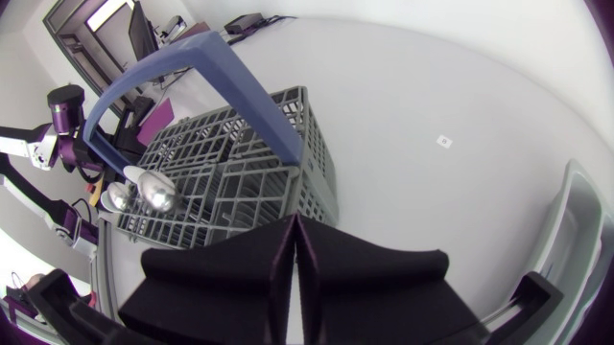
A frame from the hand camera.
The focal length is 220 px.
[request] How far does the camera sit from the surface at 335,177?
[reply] 25.3 centimeters
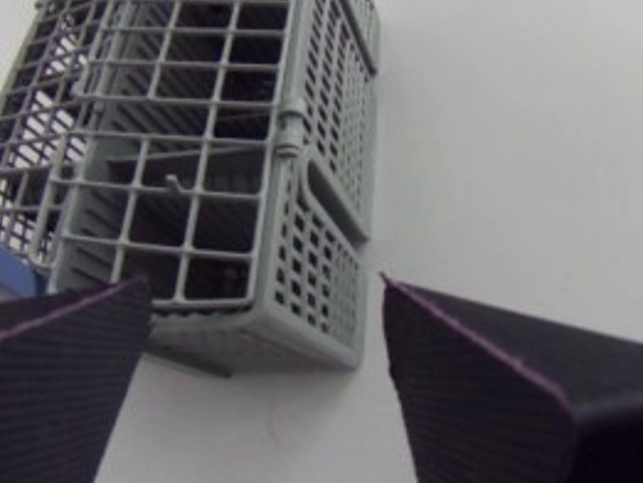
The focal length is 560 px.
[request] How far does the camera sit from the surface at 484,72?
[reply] 28.4 centimeters
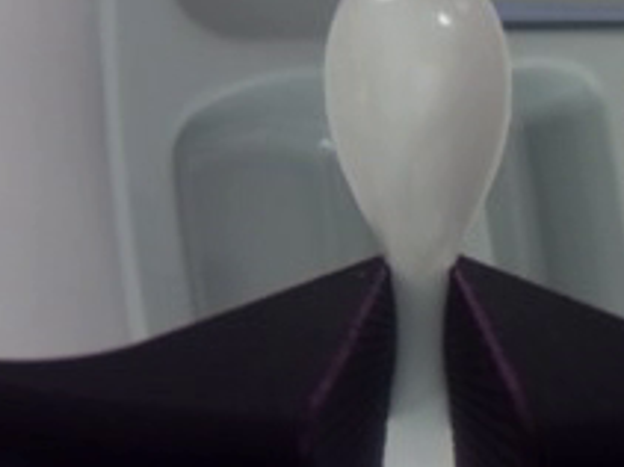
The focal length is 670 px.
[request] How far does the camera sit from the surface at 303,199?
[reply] 16.4 centimeters
